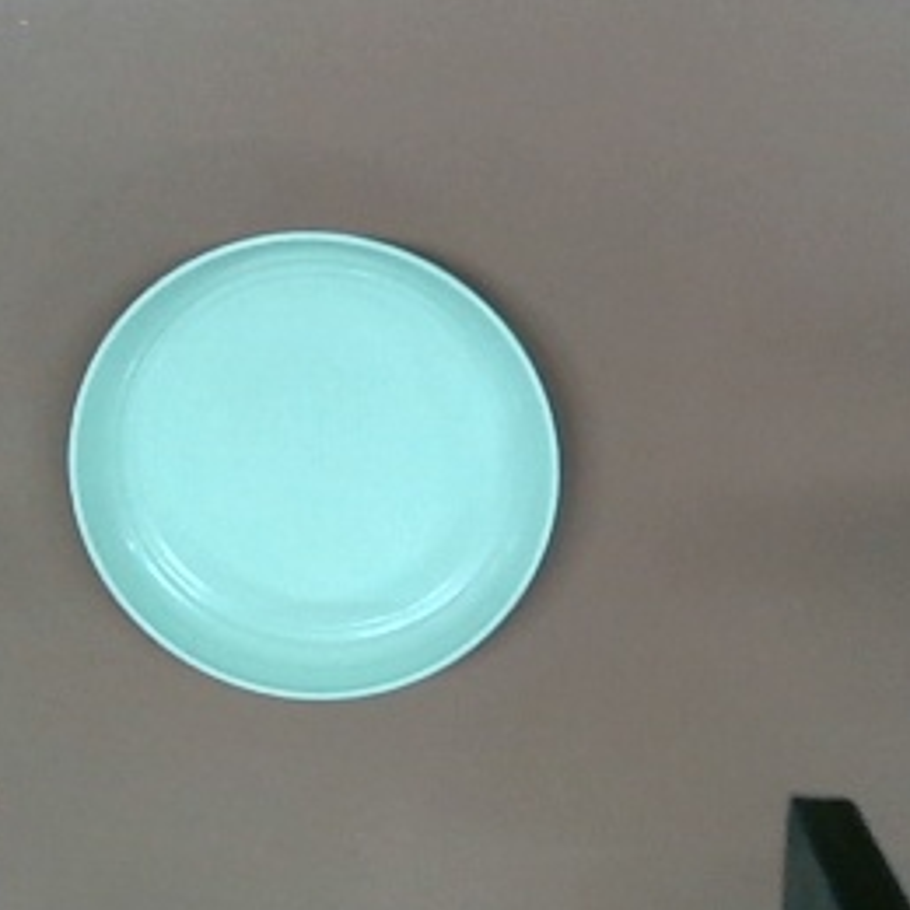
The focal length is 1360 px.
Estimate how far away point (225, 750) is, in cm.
60.5
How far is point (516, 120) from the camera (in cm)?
54.0
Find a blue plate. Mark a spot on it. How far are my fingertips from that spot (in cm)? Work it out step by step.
Where the fingertips would meet: pixel (398, 827), depth ≈ 16.4 cm
Blue plate: pixel (313, 442), depth ≈ 56.8 cm
Forward = object depth - fingertip depth = 56.8 - 16.4 = 40.4 cm
Right of the fingertips ≈ -6.2 cm
Down from the fingertips ≈ -1.4 cm
Straight-line distance = sqrt(forward^2 + right^2 + down^2) = sqrt(40.4^2 + (-6.2)^2 + (-1.4)^2) = 40.9 cm
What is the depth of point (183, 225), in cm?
55.3
